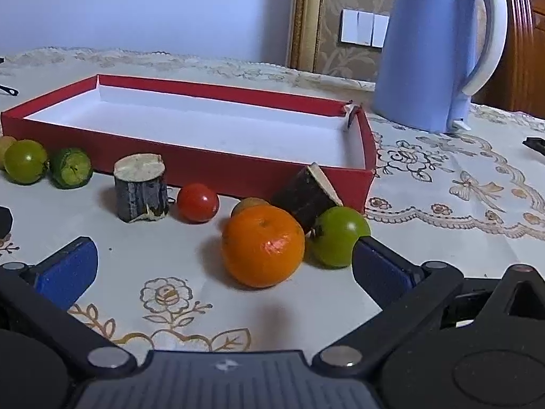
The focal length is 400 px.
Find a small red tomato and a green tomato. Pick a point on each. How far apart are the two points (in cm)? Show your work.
Small red tomato: pixel (198, 202), depth ≈ 24.4 cm
Green tomato: pixel (339, 236), depth ≈ 20.3 cm
Gap across the image ≈ 7.9 cm
Depth gap = 24.4 − 20.3 = 4.1 cm
Straight-line distance = √(gap across the image² + depth gap²) = √(7.9² + 4.1²) = 8.9 cm
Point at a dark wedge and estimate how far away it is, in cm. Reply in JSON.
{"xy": [307, 196], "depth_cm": 22.5}
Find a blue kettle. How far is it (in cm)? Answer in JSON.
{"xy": [431, 47], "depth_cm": 45.5}
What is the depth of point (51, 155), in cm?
28.8
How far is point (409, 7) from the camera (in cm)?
46.7
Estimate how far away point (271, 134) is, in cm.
41.1
